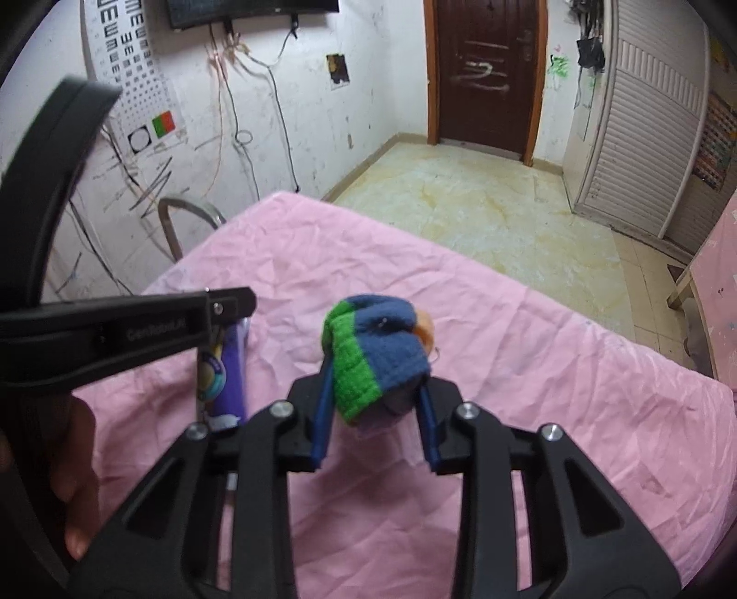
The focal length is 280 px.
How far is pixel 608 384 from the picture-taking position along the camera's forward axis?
5.01 inches

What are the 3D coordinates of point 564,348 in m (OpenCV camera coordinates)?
(0.123, 0.037, 0.150)

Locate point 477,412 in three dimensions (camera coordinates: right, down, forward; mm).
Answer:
(31, 36, 74)

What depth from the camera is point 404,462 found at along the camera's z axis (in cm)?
12.3

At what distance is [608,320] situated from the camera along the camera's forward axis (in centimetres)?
96.8

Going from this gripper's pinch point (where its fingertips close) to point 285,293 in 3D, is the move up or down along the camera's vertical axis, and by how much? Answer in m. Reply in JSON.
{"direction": "up", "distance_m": 0.034}

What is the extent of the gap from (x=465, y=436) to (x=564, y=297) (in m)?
1.314

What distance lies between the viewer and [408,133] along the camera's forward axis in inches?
87.38

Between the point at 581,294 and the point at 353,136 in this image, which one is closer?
the point at 581,294

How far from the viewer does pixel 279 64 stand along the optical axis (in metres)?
0.890

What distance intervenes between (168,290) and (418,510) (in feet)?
0.845

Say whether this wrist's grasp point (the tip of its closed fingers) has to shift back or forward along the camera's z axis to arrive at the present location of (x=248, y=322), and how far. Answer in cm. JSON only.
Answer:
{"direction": "forward", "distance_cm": 4.7}

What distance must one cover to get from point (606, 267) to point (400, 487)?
1.662 m

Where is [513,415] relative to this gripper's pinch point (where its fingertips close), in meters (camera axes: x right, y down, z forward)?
(0.075, 0.032, 0.002)

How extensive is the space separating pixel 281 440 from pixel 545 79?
2392 millimetres

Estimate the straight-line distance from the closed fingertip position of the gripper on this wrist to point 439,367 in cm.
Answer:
4.5

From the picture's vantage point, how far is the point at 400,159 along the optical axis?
201.4 centimetres

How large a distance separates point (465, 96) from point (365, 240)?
2276 millimetres

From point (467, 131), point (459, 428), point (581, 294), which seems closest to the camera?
point (459, 428)

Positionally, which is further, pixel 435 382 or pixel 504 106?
pixel 504 106

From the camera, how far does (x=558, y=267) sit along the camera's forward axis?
1.196m

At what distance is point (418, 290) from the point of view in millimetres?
190

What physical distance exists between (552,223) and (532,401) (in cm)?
168.3

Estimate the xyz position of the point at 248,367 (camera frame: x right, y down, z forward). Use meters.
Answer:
(-0.079, 0.049, 0.162)

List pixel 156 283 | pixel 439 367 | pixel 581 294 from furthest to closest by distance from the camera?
pixel 581 294 → pixel 156 283 → pixel 439 367

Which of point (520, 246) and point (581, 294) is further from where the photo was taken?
point (520, 246)

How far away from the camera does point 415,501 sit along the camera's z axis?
4.28 inches
